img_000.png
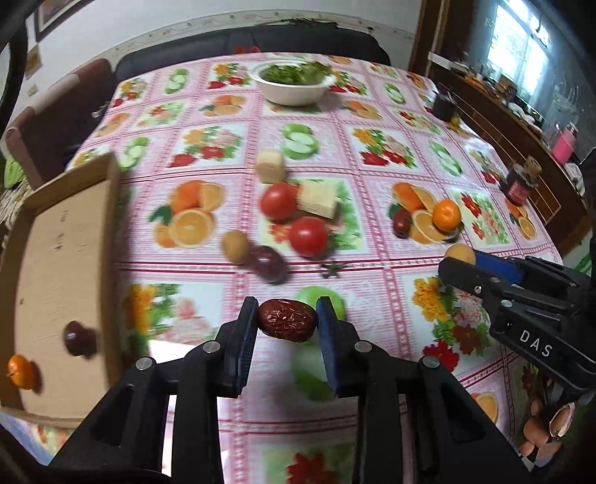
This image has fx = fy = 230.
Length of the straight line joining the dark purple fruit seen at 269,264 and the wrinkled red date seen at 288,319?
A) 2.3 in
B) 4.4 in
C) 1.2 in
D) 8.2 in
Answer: A) 2.3 in
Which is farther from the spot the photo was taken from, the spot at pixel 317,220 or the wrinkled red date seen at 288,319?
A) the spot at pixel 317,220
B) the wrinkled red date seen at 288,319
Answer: A) the spot at pixel 317,220
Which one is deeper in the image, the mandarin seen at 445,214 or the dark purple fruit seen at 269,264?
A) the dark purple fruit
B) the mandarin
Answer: B) the mandarin
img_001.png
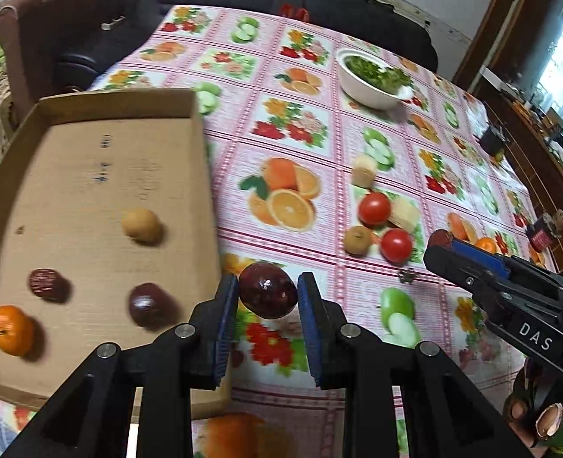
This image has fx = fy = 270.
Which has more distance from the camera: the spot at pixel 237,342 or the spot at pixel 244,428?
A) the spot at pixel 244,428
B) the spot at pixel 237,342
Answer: B) the spot at pixel 237,342
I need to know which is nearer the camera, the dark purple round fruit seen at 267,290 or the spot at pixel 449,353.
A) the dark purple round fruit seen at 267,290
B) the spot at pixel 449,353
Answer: A) the dark purple round fruit seen at 267,290
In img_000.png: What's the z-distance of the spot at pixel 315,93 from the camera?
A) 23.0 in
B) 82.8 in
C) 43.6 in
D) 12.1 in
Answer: D) 12.1 in
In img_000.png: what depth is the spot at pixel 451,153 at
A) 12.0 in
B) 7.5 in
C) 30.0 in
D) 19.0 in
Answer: A) 12.0 in
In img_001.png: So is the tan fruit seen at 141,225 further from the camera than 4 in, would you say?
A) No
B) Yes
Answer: B) Yes
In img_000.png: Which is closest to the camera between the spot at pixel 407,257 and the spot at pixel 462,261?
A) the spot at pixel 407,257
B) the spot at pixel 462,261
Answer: B) the spot at pixel 462,261
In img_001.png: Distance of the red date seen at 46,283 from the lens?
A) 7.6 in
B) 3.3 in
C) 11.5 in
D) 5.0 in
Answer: D) 5.0 in
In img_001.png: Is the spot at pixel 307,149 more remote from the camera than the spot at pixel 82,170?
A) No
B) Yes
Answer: B) Yes
